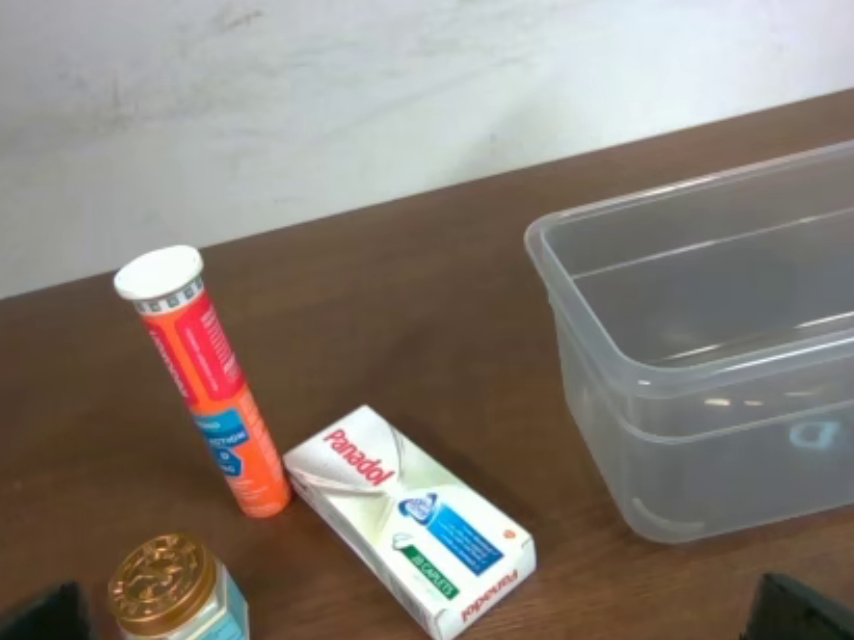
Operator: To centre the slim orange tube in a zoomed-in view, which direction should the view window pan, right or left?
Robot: Left.
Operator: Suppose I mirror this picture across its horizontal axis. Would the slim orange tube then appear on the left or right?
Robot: Left.
